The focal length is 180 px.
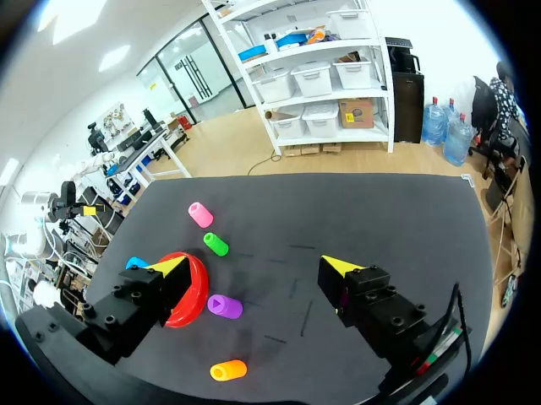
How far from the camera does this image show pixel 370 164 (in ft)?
3.986

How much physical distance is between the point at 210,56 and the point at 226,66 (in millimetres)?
423

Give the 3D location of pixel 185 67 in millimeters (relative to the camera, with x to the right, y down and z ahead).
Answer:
(-1557, -2702, 2761)

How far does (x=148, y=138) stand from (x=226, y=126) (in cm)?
144.2

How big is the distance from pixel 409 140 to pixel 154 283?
1.835 meters

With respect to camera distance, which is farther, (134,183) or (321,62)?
(134,183)

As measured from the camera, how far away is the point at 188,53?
2481mm

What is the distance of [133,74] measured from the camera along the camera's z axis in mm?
2886

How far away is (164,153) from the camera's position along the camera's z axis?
3545 mm

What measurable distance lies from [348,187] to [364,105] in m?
1.272

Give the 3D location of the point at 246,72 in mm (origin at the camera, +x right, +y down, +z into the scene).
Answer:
(-112, -1002, 1185)

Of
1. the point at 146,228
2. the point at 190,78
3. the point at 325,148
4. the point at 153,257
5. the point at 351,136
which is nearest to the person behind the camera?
the point at 153,257

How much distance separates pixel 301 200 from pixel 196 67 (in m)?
3.787

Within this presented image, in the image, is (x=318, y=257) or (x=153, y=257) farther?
(x=153, y=257)

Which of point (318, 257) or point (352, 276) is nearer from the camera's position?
point (352, 276)

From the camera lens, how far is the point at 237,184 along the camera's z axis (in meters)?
0.475

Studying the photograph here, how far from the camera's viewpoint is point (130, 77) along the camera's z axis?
2.847 meters

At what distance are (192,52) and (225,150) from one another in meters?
2.389

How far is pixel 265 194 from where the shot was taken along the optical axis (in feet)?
1.342

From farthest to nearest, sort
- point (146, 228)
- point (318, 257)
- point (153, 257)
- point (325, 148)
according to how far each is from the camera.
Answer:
point (325, 148)
point (146, 228)
point (153, 257)
point (318, 257)

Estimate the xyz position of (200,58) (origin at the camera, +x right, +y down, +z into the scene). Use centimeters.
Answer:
(-115.5, -269.9, 255.3)

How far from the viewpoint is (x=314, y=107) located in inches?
54.29

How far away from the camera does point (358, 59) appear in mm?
919
